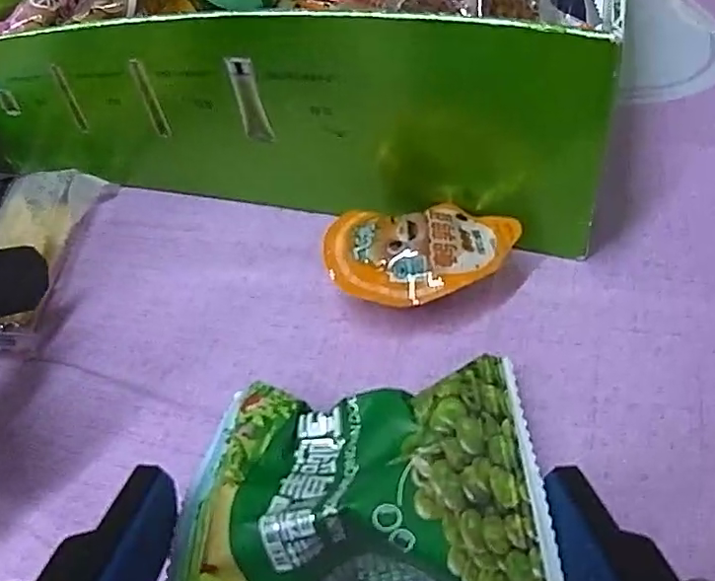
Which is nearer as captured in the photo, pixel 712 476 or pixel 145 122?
pixel 712 476

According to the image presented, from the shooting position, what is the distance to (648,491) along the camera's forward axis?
0.116m

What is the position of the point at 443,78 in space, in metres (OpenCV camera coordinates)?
(0.019, -0.048, 0.131)

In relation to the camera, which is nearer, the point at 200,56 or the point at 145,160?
the point at 200,56

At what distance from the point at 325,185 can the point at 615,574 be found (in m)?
0.129

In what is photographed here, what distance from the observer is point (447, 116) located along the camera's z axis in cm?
13.9

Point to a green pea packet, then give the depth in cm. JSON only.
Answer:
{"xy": [372, 508], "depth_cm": 10.0}

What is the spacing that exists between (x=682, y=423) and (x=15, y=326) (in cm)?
18.8

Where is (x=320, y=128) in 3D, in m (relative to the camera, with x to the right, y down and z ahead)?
(-0.010, -0.043, 0.156)

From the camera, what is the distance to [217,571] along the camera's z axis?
0.322 ft

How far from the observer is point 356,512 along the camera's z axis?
0.326 feet

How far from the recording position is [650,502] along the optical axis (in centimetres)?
11.4

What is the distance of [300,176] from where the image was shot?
0.172 m

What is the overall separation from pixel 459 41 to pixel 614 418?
0.091 metres

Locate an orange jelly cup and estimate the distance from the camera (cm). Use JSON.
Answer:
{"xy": [416, 256], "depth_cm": 14.5}

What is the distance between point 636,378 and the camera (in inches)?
5.28

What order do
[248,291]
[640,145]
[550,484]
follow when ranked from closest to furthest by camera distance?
[550,484] < [248,291] < [640,145]

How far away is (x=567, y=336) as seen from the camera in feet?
0.474

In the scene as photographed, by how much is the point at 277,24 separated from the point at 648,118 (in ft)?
0.463
